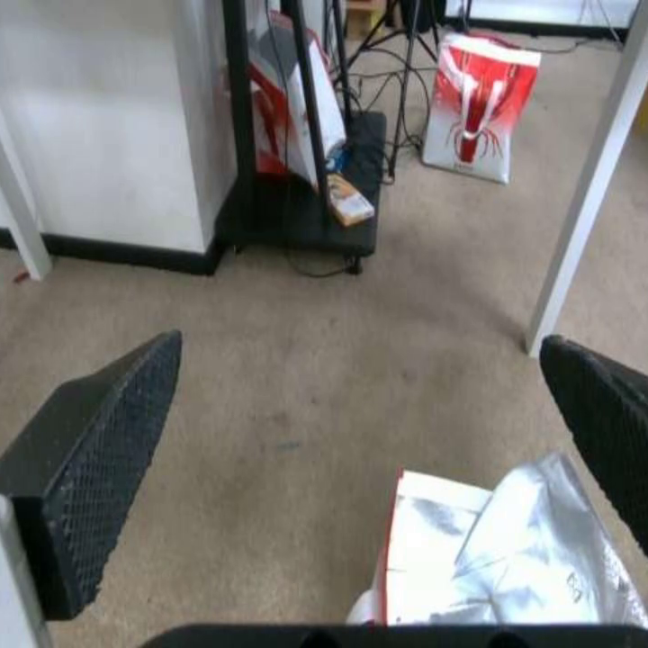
Where along the depth axis is the lobster-print bag, counting from the camera? A rough figure will do.
=> 1.3 metres.
Planning a pinch grasp: is the lobster-print bag narrower than the 0.5 metres finger gap?
=> yes
